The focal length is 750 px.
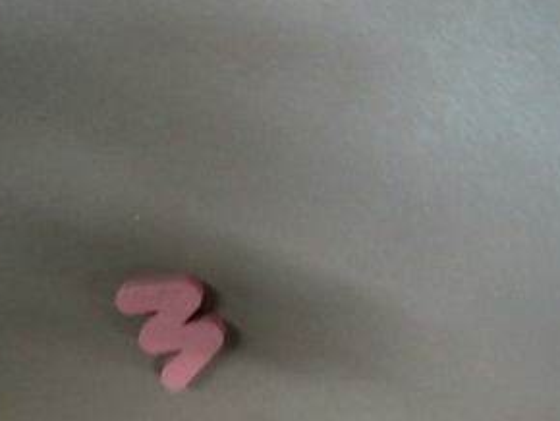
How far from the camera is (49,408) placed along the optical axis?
0.772ft

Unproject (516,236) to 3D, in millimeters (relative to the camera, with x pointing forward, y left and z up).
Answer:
(223, -71, -8)

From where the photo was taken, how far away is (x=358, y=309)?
22.8 cm

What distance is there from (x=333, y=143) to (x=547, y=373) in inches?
3.86

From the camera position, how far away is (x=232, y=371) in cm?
23.2

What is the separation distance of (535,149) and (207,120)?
3.78 inches

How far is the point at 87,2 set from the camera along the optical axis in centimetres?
21.1

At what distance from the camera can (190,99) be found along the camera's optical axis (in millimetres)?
216

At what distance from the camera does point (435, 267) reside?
0.225 meters

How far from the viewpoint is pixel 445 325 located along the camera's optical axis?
0.228 m

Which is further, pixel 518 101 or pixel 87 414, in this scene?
pixel 87 414

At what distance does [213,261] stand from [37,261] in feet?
0.175

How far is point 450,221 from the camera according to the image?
222mm

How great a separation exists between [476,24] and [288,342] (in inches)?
4.29

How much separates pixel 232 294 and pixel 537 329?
9.4cm

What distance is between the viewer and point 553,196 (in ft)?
0.722

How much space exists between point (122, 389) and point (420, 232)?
0.104 m

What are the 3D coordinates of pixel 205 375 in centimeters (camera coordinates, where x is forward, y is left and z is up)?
(23.2, 2.3, -5.1)

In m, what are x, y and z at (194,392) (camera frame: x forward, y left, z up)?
(0.234, 0.027, -0.057)
